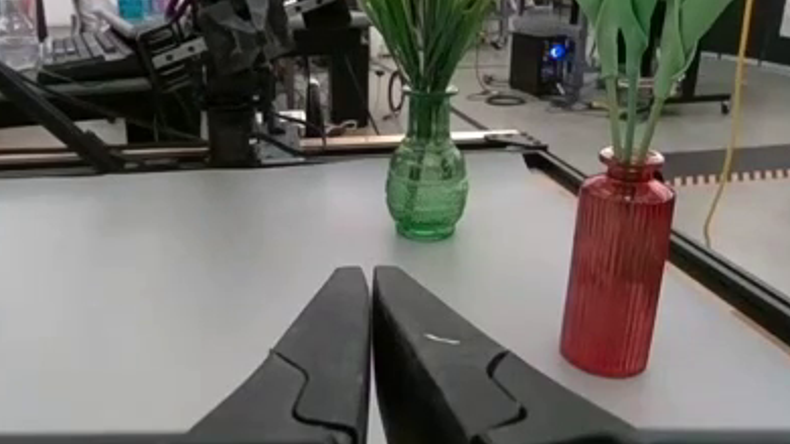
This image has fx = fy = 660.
(1) In pixel coordinates, is x of the red vase at 624,199 minus x of the green vase at 426,171 negative or positive?
Solution: Positive
(2) Suppose a sound pulse were emitted from the camera. Which would it hit later, the green vase at 426,171 or the red vase at 624,199?
Solution: The green vase
(3) Pushing the green vase at 426,171 in a straight line until it touches the red vase at 624,199: which way does the green vase at 426,171 travel in the camera's view, right or left?
Solution: Right
(4) Someone ordered these by distance from the lens, farthest first: the red vase at 624,199, then the green vase at 426,171. Is that correct or wrong?
Solution: Wrong
